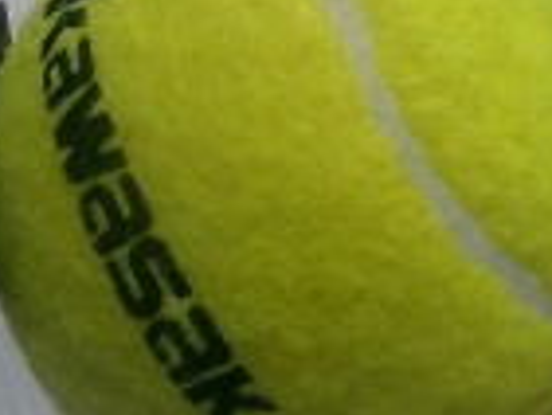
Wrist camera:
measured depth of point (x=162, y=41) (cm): 7.5
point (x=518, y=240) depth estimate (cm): 7.4
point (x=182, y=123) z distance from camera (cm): 7.4
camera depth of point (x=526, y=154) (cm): 7.4
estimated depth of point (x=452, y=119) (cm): 7.2
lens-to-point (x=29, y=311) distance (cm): 8.7
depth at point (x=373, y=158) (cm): 7.1
